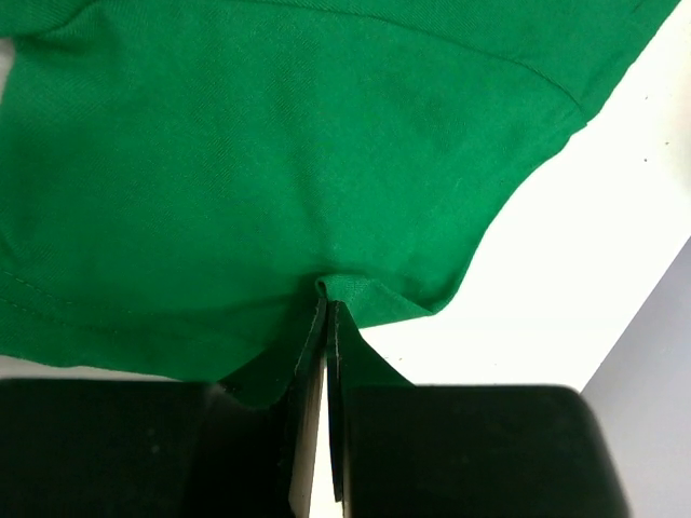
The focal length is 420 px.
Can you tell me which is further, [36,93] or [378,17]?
[378,17]

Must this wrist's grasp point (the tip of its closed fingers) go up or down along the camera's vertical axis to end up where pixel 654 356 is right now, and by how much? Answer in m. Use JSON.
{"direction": "down", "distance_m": 0.084}

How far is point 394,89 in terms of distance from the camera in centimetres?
13.5

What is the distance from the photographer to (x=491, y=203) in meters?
0.194

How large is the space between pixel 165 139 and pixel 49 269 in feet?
0.138

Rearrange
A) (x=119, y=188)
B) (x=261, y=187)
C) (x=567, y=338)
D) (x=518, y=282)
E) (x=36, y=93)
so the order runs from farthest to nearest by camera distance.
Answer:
(x=567, y=338)
(x=518, y=282)
(x=261, y=187)
(x=119, y=188)
(x=36, y=93)

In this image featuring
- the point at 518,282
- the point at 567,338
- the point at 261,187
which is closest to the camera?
the point at 261,187

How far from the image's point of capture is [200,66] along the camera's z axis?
0.331 ft

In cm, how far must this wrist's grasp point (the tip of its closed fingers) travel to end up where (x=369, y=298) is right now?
2.9

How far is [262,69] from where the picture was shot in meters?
0.110

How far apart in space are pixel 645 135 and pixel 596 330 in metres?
0.198

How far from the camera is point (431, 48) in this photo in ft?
0.440

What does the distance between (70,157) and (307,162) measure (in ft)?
0.207

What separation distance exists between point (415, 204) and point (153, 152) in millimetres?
99

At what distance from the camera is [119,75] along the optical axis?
0.090 meters

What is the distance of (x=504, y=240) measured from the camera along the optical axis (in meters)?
0.220

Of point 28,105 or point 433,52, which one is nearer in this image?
point 28,105

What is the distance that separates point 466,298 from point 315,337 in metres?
0.140

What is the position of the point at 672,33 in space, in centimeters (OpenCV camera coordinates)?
(16.3, -11.6, 21.0)

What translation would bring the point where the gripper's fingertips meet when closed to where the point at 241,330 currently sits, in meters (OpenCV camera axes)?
(-0.031, 0.007, 0.003)

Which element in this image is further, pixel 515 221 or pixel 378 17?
pixel 515 221

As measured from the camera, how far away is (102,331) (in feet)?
0.393

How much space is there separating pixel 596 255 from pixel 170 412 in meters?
0.325

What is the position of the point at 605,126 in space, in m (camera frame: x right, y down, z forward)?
(0.136, -0.073, 0.220)

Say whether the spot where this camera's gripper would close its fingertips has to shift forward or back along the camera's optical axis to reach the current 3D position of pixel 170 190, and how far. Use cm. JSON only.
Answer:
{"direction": "back", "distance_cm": 3.7}

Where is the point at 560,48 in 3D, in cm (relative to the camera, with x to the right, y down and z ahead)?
(8.4, -8.5, 16.3)

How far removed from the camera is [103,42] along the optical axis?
0.284 ft
